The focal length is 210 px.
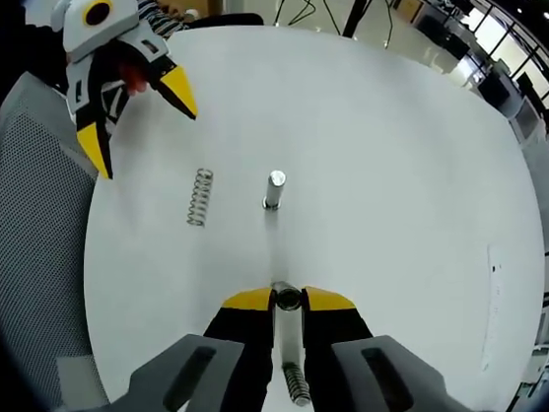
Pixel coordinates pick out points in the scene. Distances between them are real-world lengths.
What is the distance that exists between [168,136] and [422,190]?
0.316 meters

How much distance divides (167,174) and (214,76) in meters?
0.160

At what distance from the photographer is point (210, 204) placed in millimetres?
190

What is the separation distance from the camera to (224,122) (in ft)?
0.722

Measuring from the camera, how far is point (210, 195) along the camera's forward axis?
192mm

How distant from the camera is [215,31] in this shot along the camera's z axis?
289 mm

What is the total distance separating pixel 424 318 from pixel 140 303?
299 millimetres

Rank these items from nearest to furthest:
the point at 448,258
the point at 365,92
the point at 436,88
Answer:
the point at 448,258 < the point at 365,92 < the point at 436,88

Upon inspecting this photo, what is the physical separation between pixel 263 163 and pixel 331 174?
0.071 m

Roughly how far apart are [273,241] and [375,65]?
1.186 feet

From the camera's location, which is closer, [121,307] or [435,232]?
[121,307]

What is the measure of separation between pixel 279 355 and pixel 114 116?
0.352 metres

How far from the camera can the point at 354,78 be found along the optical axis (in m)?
0.267

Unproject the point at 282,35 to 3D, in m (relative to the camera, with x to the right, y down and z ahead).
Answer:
(0.012, -0.315, 0.293)

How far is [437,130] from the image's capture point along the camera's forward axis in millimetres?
256

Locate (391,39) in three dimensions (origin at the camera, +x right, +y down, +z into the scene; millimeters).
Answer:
(1515, -2156, 1737)

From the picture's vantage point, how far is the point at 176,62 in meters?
0.254

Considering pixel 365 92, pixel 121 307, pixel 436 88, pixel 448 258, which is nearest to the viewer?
pixel 121 307

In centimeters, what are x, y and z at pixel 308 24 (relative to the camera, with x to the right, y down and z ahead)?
(33.9, -192.8, 156.9)

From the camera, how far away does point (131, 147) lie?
0.664ft

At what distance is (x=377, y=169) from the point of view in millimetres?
218

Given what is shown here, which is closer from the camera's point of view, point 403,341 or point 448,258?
point 403,341

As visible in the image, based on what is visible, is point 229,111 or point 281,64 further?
point 281,64
